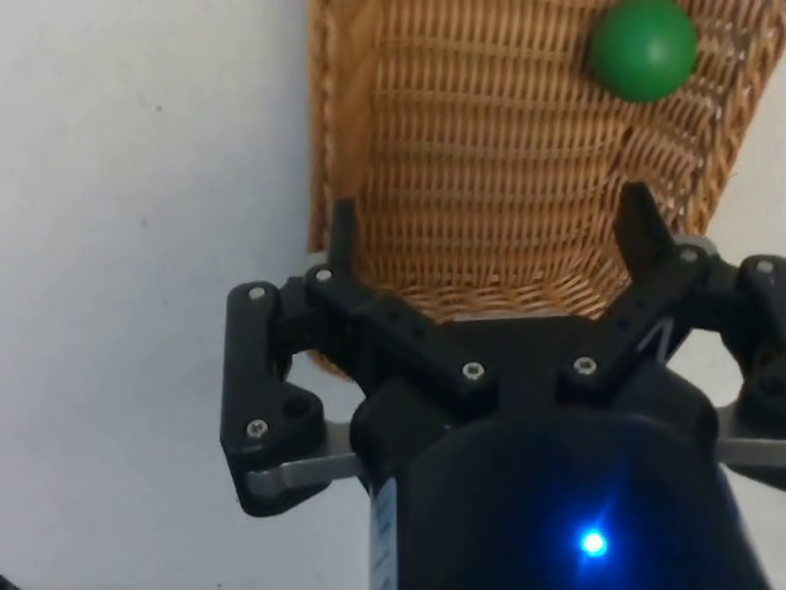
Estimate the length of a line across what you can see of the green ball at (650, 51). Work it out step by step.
Real span: about 4.5 cm
Edges: (590, 51), (696, 51)
Apparent span = 696 - 590 = 106 px
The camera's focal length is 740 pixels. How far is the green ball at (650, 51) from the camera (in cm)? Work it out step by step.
Depth = focal length * real span / apparent span = 740 * 4.5 / 106 = 31.4 cm
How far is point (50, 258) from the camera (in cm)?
42.2
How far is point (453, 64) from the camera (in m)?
0.348
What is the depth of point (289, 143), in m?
0.383
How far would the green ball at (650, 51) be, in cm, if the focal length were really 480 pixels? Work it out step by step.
Depth = focal length * real span / apparent span = 480 * 4.5 / 106 = 20.4 cm
